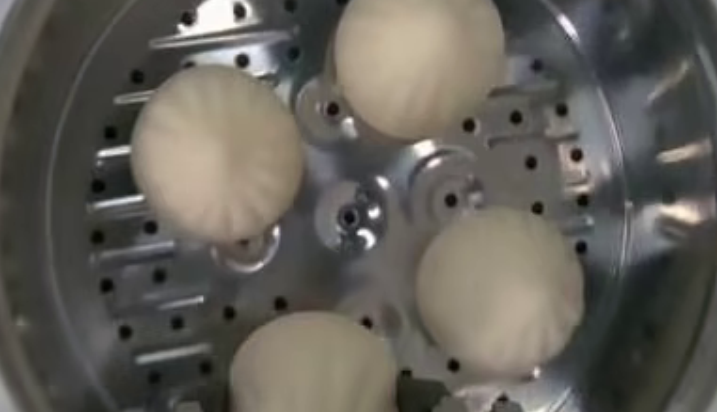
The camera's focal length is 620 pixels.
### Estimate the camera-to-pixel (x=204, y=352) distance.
roughly 28.1 cm

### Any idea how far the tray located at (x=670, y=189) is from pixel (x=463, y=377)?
roughly 12.4 cm

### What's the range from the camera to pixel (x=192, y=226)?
roughly 25.1 cm

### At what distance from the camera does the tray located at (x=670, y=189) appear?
roughly 28.5 cm

